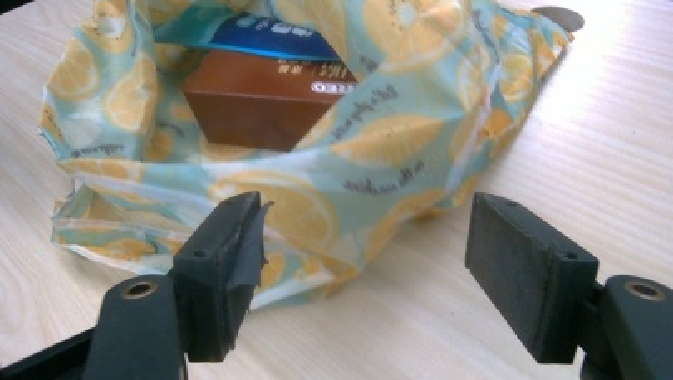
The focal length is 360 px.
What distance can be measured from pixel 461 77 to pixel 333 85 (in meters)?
0.094

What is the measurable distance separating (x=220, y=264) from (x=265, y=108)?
0.175 m

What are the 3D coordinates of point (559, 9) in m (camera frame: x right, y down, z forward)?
(0.210, -0.171, 0.342)

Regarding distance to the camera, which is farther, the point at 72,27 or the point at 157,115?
the point at 72,27

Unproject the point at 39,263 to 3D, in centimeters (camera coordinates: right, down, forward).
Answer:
(-18.4, 4.5, 21.8)

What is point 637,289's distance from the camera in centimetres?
6.6

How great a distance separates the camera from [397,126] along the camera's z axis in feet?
0.463

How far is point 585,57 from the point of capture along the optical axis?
0.297 metres

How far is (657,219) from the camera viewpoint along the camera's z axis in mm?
206

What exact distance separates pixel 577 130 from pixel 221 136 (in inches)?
9.79

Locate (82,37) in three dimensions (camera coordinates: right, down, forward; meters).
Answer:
(-0.155, -0.094, 0.217)

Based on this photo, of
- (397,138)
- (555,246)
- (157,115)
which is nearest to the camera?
(555,246)

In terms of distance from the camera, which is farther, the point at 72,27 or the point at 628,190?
the point at 72,27

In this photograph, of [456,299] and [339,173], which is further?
[456,299]

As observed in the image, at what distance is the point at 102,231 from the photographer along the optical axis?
201 mm

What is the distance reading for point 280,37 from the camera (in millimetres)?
254

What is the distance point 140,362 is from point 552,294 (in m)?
0.072

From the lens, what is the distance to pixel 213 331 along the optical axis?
0.069 meters

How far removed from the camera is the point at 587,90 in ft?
0.896

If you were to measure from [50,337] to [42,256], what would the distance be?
0.189 feet

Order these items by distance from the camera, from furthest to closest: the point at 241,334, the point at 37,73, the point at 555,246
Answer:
1. the point at 37,73
2. the point at 241,334
3. the point at 555,246

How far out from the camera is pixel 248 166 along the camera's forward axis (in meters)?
0.147

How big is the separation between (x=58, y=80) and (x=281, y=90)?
0.125m
